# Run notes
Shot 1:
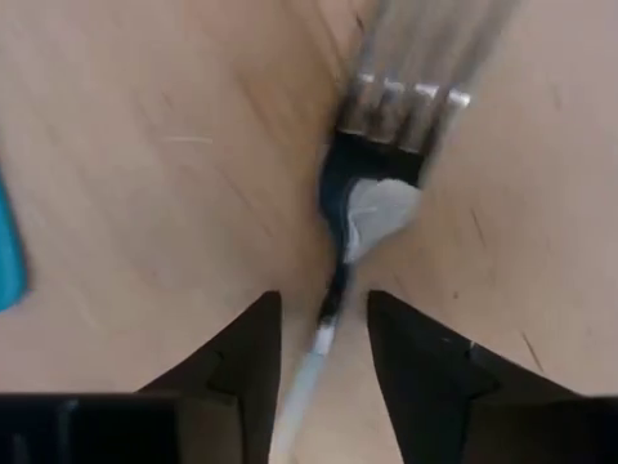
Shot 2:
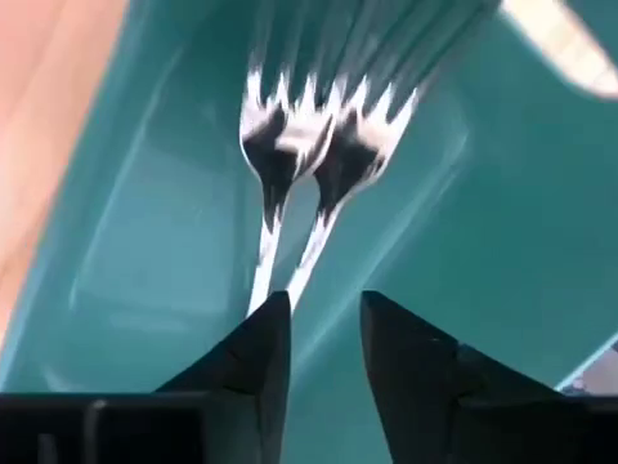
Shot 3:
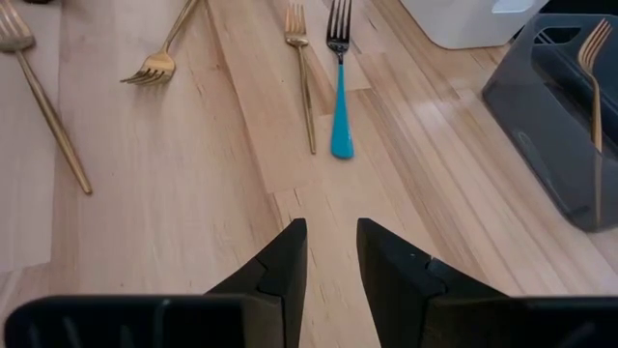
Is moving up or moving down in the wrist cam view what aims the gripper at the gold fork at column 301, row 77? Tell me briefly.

Up, in its own frame.

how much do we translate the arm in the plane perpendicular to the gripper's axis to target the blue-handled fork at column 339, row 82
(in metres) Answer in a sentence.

Adjust 0.020 m right and 0.033 m up.

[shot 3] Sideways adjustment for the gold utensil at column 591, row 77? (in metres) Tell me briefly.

Should be 0.271 m right.

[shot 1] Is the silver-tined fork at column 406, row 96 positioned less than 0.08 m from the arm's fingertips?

Yes.

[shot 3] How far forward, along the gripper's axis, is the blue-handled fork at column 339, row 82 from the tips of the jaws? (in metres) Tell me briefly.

0.224 m in the pointing direction.

